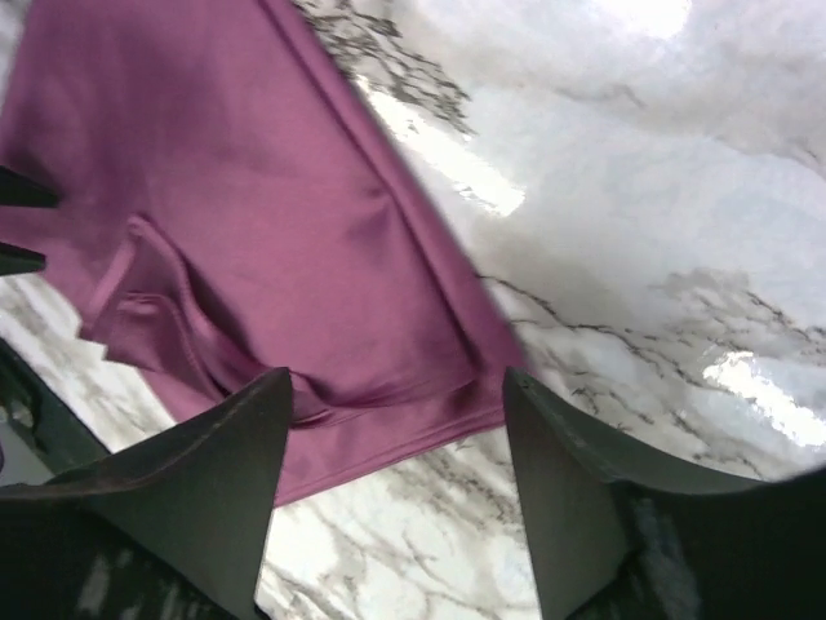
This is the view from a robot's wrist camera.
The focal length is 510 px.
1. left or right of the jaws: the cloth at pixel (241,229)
Left
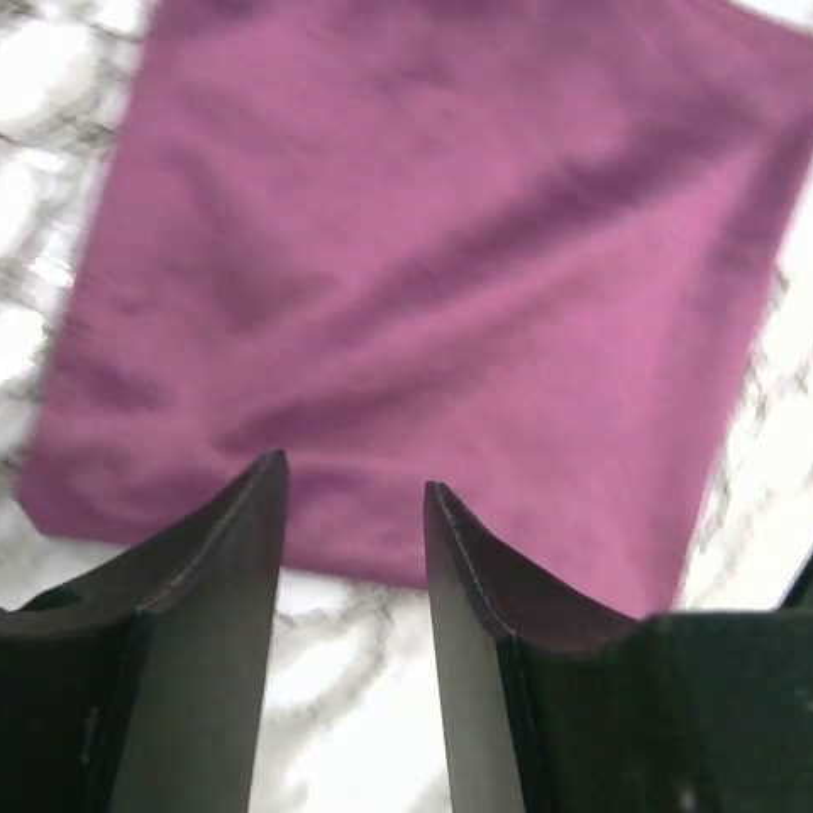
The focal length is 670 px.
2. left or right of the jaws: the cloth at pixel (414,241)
Right
